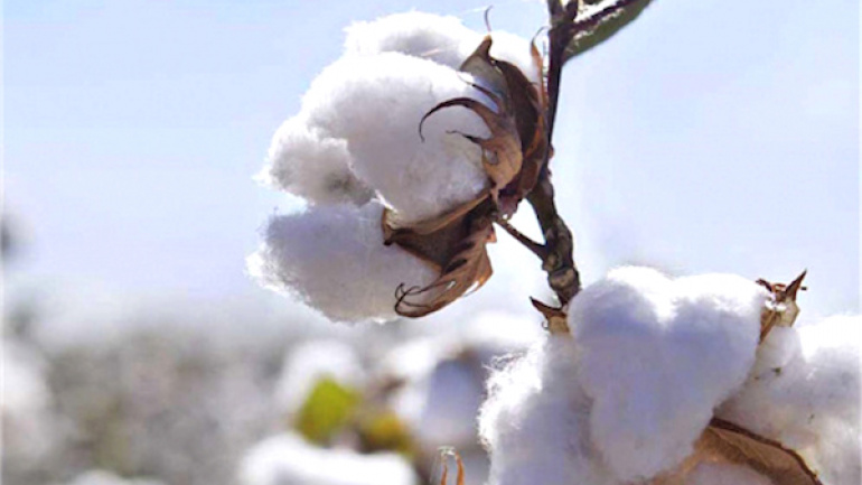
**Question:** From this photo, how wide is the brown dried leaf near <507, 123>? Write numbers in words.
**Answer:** One inch

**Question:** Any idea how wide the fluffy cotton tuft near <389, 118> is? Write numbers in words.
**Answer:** Two inches

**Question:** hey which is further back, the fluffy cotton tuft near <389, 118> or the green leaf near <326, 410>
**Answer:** The green leaf

